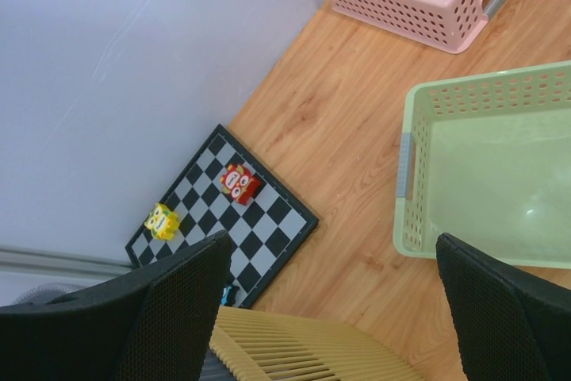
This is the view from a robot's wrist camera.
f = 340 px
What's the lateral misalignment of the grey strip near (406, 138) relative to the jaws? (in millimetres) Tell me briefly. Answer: About 80 mm to the right, I think.
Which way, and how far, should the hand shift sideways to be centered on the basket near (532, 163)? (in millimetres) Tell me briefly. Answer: Looks like 234 mm to the right.
